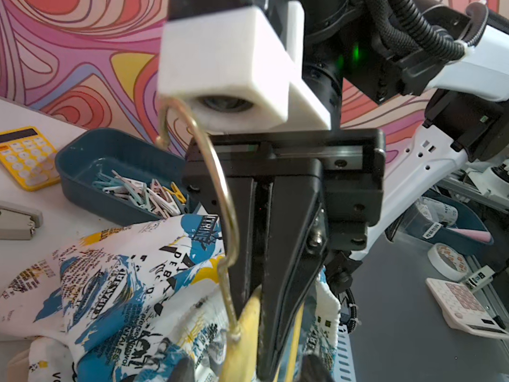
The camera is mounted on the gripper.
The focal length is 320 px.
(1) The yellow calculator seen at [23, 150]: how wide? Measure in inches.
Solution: Approx. 3.5 in
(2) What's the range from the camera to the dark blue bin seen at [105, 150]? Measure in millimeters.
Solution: Approx. 634 mm
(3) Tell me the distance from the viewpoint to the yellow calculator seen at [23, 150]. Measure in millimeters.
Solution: Approx. 571 mm
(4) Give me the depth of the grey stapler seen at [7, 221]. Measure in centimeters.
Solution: Approx. 45.5 cm
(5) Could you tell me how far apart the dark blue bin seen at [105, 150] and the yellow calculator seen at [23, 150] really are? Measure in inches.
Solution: Approx. 5.4 in
